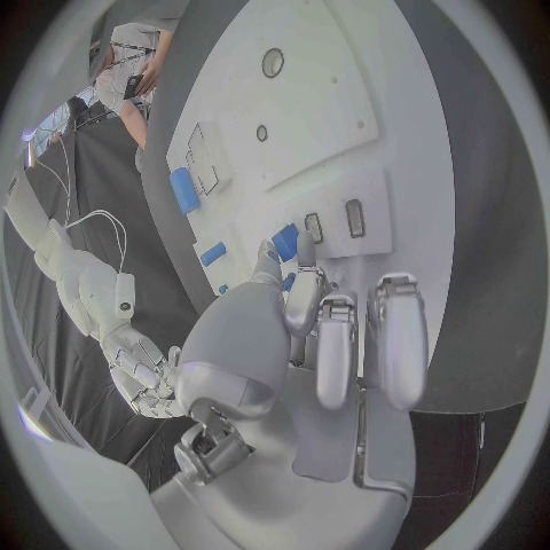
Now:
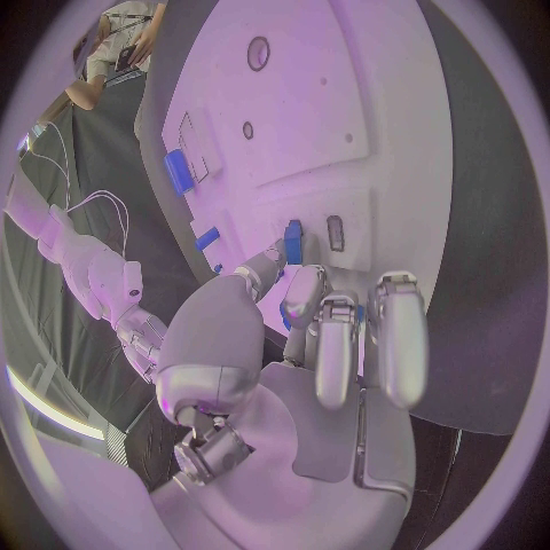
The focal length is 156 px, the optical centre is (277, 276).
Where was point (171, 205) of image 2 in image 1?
[172, 233]
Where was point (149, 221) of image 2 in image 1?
[148, 254]
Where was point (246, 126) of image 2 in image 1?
[260, 129]
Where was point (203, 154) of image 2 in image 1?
[213, 163]
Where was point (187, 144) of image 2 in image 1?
[195, 159]
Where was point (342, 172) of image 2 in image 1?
[355, 159]
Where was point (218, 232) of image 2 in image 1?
[224, 246]
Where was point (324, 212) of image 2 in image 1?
[342, 198]
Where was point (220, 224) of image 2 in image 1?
[227, 238]
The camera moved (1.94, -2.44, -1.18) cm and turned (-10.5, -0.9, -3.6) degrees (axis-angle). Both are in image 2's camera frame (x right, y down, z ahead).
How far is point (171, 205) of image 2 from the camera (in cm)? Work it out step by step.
In image 1: (172, 233)
Lens distortion: too large to triangulate
Depth ~ 40.0 cm
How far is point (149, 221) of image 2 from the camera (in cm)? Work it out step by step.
In image 1: (148, 254)
Lens distortion: too large to triangulate
Depth ~ 78.0 cm
